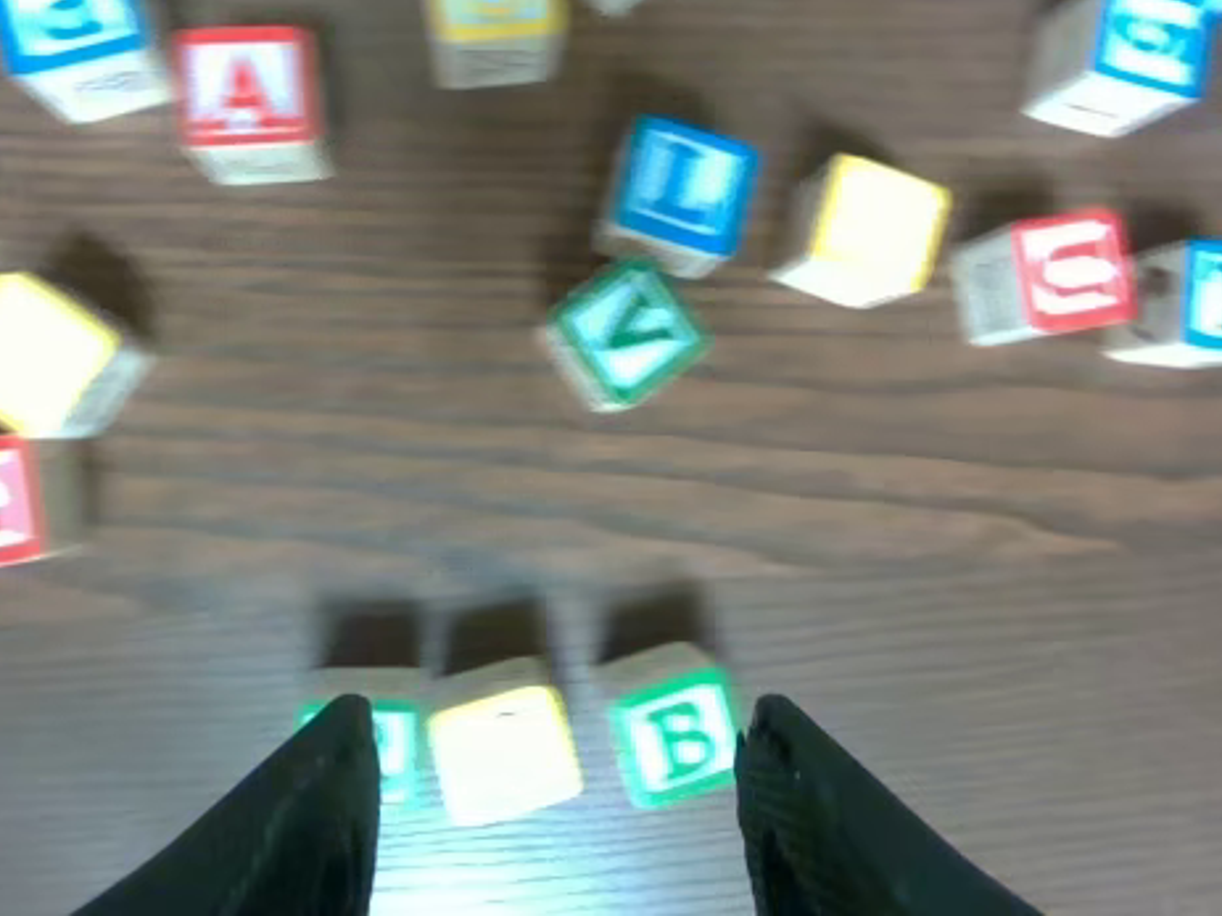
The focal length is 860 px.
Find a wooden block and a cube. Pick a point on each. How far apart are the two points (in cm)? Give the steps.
Wooden block: at (75, 19), depth ≈ 20.1 cm
Cube: at (38, 362), depth ≈ 19.9 cm
Gap in the image plane ≈ 8.2 cm
Depth gap = 20.1 - 19.9 = 0.2 cm
Total distance = sqrt(gap in the image plane^2 + depth gap^2) = sqrt(8.2^2 + 0.2^2) = 8.2 cm
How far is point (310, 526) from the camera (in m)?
0.235
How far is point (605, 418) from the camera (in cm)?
24.5
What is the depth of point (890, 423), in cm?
25.6
